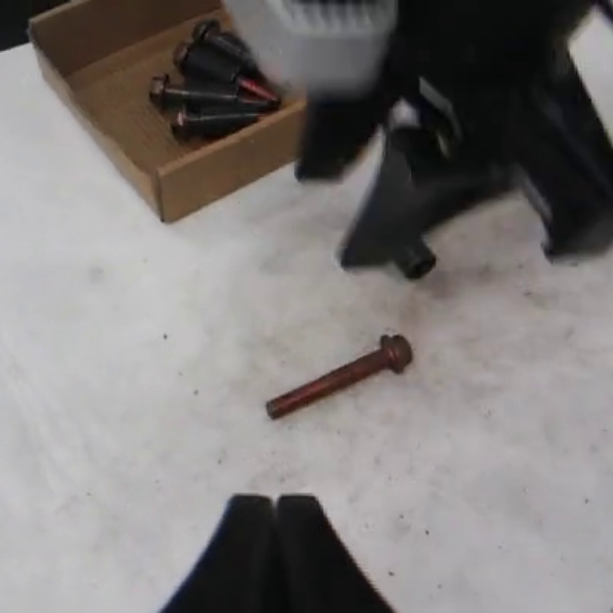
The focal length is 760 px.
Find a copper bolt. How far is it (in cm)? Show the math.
Position in the image: (396, 355)
Opposite edges: (286, 415), (409, 345)
Span in pixels = √((409 − 286)² + (415 − 345)²) = 142 px
Physical span ≈ 6.7 cm
Depth = focal length × physical span / span in pixels = 760 × 6.7 / 142 = 35.9 cm
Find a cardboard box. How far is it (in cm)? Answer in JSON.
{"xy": [100, 50], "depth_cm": 48.9}
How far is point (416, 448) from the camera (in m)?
0.345
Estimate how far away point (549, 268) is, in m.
0.399
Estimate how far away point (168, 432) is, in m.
0.352
